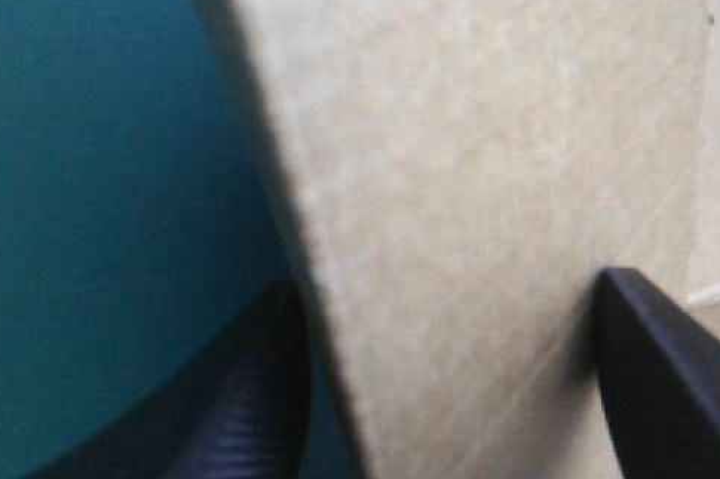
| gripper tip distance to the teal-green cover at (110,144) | 14 cm. |
